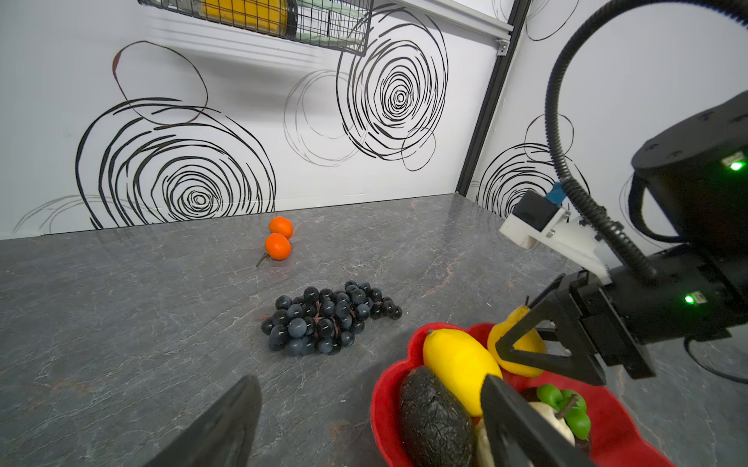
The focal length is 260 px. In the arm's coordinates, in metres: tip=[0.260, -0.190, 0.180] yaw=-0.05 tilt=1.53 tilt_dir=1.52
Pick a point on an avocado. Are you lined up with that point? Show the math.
Avocado: at (434, 419)
Where the gripper would land if it went straight down: below the picture
Offset right in the picture ≈ 0.069 m
Offset up in the picture ≈ 0.055 m
Picture right, in the arm's axes = (cos(yaw), sin(yaw)) = (cos(-0.05), sin(-0.05)) = (0.999, -0.050)
Picture up, in the arm's axes = (-sin(yaw), cos(yaw)) = (0.050, 0.999)
Move = offset right × picture right + offset up × picture up = 0.069 × (0.999, -0.050) + 0.055 × (0.050, 0.999) = (0.072, 0.051) m
Goal = tip + move = (0.260, -0.190) + (0.072, 0.051) = (0.332, -0.139) m
Distance to move = √(0.072² + 0.051²) = 0.088 m
Lined up (within 0.02 m)? 0.088 ≥ 0.02, so no
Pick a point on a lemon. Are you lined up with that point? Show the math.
Lemon: at (461, 362)
Where the gripper would land if it went straight down: below the picture
Offset right in the picture ≈ 0.100 m
Offset up in the picture ≈ 0.098 m
Picture right, in the arm's axes = (cos(yaw), sin(yaw)) = (cos(-0.05), sin(-0.05)) = (0.999, -0.050)
Picture up, in the arm's axes = (-sin(yaw), cos(yaw)) = (0.050, 0.999)
Move = offset right × picture right + offset up × picture up = 0.100 × (0.999, -0.050) + 0.098 × (0.050, 0.999) = (0.105, 0.093) m
Goal = tip + move = (0.260, -0.190) + (0.105, 0.093) = (0.365, -0.097) m
Distance to move = √(0.105² + 0.093²) = 0.140 m
Lined up (within 0.02 m)? 0.140 ≥ 0.02, so no
